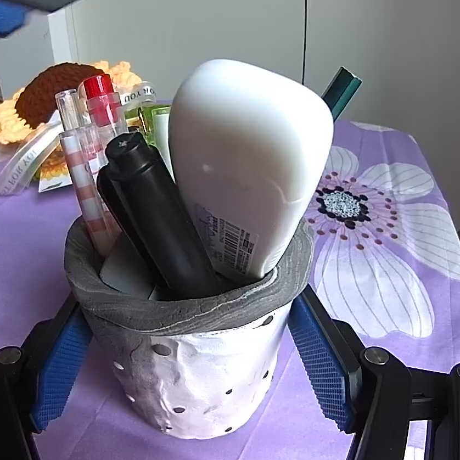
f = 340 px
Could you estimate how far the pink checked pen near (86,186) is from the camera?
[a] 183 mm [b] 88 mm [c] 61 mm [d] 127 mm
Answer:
b
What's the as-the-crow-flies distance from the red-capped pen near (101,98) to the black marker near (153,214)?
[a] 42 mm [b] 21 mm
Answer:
a
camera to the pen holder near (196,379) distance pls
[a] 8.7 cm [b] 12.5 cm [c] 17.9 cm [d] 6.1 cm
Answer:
a
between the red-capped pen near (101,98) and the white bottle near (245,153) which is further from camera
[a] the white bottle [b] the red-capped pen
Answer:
b
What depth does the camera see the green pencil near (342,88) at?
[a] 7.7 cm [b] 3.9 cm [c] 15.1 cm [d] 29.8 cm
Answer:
a
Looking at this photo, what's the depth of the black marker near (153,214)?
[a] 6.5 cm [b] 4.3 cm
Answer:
a
